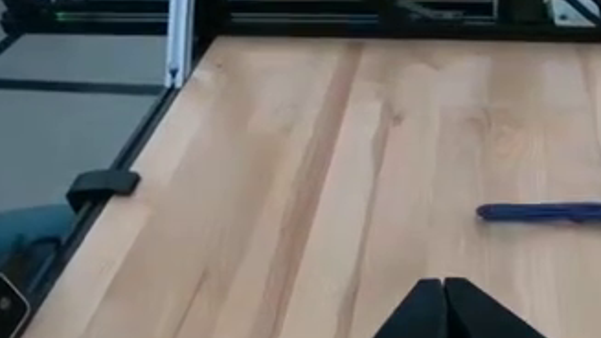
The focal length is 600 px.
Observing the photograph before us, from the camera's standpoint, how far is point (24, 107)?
2310mm

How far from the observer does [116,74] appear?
2401 mm

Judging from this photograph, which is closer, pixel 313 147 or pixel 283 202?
pixel 283 202

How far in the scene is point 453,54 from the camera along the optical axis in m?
0.63

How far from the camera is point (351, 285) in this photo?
421mm

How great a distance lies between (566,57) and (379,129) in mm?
227

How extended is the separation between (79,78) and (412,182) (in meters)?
2.15

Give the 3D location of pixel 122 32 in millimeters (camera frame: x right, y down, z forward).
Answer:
(-212, -165, 767)

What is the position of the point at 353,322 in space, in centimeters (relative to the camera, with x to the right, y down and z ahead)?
(3.7, 10.4, 39.7)

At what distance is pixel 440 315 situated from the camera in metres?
0.08

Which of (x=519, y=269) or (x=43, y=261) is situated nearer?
(x=519, y=269)

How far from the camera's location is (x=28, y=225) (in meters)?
0.53

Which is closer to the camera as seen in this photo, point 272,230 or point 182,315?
point 182,315

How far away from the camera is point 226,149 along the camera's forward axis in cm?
56.1

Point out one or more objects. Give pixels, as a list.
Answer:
- purple-blue cable [579,212]

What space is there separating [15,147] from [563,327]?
6.806 feet

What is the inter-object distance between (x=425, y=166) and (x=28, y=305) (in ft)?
1.05

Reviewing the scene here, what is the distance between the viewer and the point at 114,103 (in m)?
2.24
